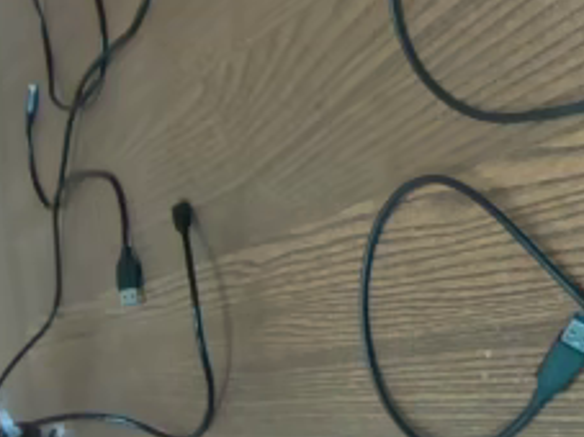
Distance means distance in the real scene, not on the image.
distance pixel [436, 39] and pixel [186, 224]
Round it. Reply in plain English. Pixel [436, 39] and pixel [186, 224] are 0.29 metres apart.
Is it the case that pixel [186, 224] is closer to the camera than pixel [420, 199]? no
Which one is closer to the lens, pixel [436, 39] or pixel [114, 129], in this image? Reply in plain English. The nearer to the camera, of pixel [436, 39] and pixel [114, 129], is pixel [436, 39].
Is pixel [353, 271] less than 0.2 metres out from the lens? no
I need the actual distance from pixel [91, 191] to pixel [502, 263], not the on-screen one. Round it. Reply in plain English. Straight-line distance, pixel [91, 191] to pixel [502, 263]: 0.50 metres.
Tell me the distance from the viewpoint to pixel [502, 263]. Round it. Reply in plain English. The distance between the lens and pixel [502, 263] is 0.36 metres.
